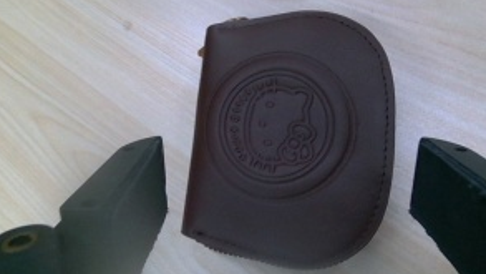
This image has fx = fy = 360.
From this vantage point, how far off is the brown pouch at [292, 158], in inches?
Seen from the camera, the brown pouch at [292, 158] lies at a depth of 5.8 in.
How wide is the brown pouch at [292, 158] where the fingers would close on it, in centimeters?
The physical width of the brown pouch at [292, 158] comes out to 8.3 cm.
